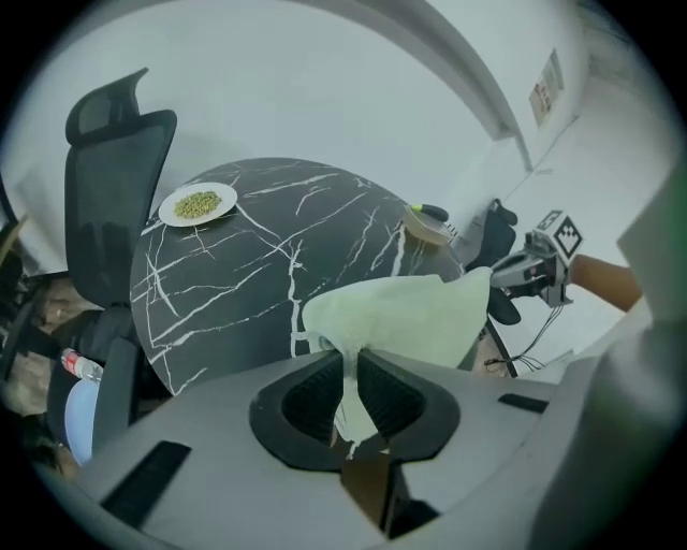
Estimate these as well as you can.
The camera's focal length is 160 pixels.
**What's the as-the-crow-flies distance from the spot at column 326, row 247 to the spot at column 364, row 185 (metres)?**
0.424

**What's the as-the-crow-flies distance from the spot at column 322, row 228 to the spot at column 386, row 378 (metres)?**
0.288

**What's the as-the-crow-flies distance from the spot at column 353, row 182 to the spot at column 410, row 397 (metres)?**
0.632

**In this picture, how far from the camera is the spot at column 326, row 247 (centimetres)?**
28.3

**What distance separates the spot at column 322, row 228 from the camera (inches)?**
12.4

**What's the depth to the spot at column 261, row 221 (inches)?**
10.6

